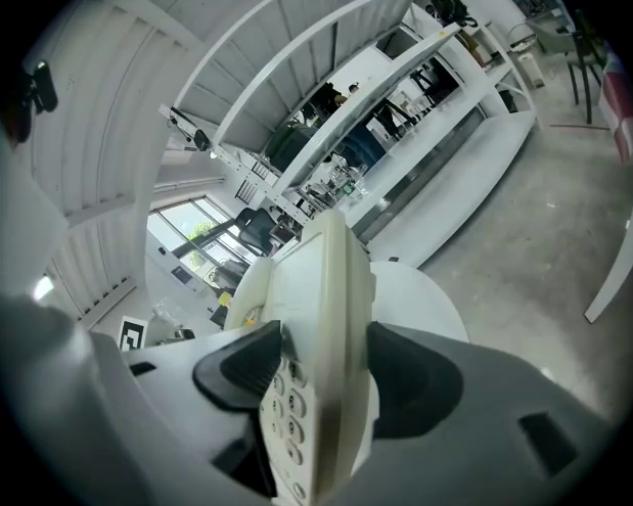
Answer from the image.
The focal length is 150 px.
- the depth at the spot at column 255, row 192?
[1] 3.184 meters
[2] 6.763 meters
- 2
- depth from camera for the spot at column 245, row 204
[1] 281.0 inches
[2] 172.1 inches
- 1
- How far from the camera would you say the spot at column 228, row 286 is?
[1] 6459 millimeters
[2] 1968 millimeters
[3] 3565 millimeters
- 3
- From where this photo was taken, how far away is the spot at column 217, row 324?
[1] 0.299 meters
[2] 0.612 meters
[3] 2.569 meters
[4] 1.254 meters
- 3
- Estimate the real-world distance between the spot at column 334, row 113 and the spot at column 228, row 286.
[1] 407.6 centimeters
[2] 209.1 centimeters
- 1
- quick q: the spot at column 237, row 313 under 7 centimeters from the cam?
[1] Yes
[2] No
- 2
